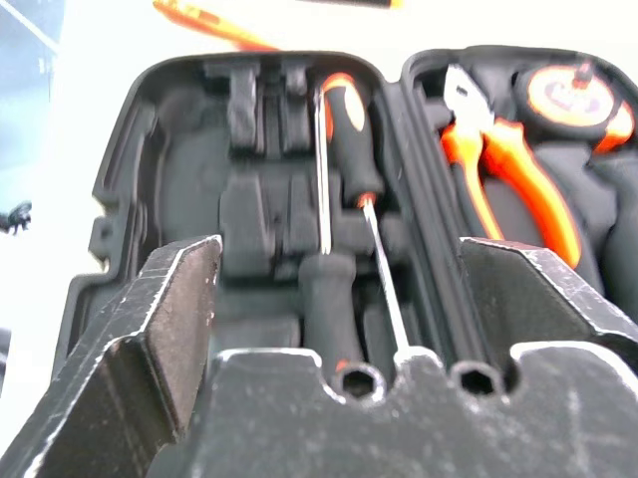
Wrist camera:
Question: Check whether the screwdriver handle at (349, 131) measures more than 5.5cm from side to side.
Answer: no

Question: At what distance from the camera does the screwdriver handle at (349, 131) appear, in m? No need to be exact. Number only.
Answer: 0.20

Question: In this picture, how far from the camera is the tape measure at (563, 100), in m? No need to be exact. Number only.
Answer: 0.22

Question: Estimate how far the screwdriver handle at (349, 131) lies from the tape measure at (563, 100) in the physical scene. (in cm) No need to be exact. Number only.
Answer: 12

